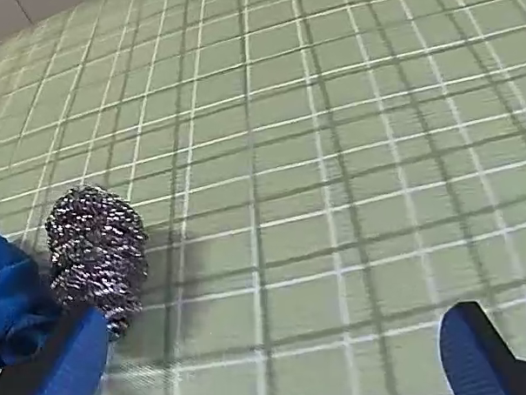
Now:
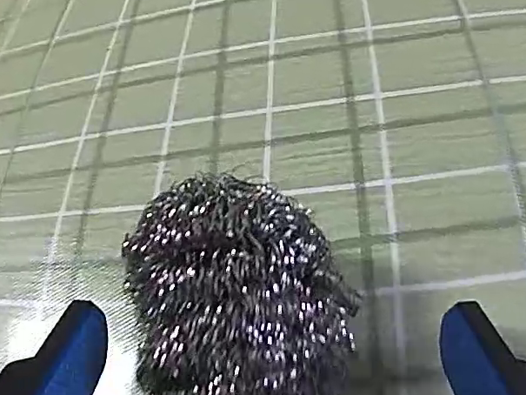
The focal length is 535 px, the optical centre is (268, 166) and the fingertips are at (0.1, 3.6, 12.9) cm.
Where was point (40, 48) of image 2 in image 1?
[14, 140]
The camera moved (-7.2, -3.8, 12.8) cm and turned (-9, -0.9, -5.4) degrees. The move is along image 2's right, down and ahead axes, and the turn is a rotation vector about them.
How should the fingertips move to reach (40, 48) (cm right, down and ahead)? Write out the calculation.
Match in image 1: (14, 140)
Lens distortion: too large to triangulate
Estimated depth ≈ 23.6 cm
Right of the camera ≈ -11.0 cm
Down from the camera ≈ -5.7 cm
From the fingertips = (right, down, depth) - fingertips = (-11.0, -5.7, 23.6) - (0.1, 3.6, 12.9) = (-11.1, -9.3, 10.7) cm
Would closing now pinch that exact spot? no
